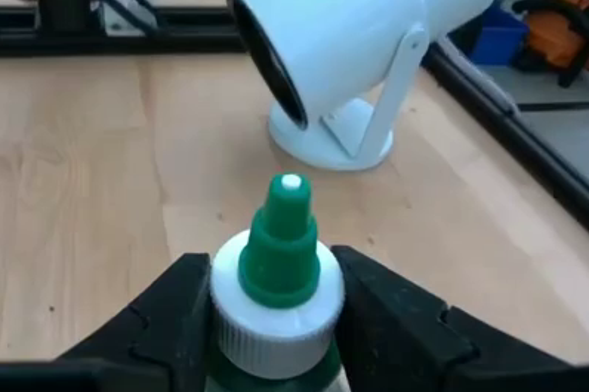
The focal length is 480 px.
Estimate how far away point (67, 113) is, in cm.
38.5
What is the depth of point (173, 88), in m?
0.429
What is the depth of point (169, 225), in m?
0.309
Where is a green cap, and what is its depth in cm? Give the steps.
Location: (278, 268)
Edge pixels: (249, 240), (315, 240)
Apparent span = 315 − 249 = 66 px
Actual span ≈ 1.1 cm
Distance from the camera = focal length × actual span / apparent span = 480 × 1.1 / 66 = 8.0 cm
